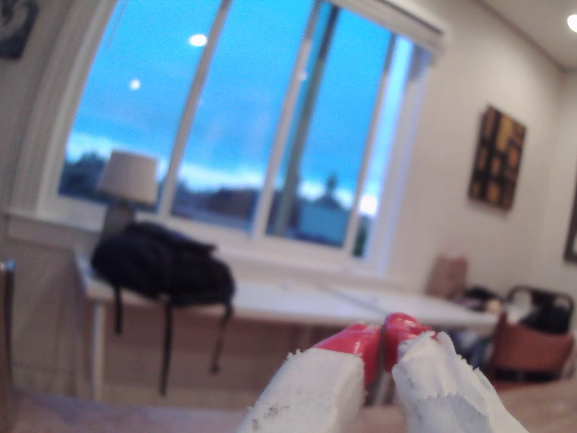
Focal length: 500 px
I'm wondering how far the spot at [391, 200] is from the spot at [44, 405]. [m] Leave out the unit.
1.8
Which one is more in the foreground, the spot at [37, 54] or the spot at [44, 405]?
spot at [44, 405]
Range to the spot at [388, 200] (m)? Leave out the unit.
2.1
depth of the spot at [391, 200]
[m] Leave out the unit.
2.1
How far back from the lens is the spot at [43, 129] (m)? Leave out the unit.
1.4
Compute the norm of the vector from the spot at [43, 129] to the spot at [388, 200]. [m] Leave out the unit.
1.4
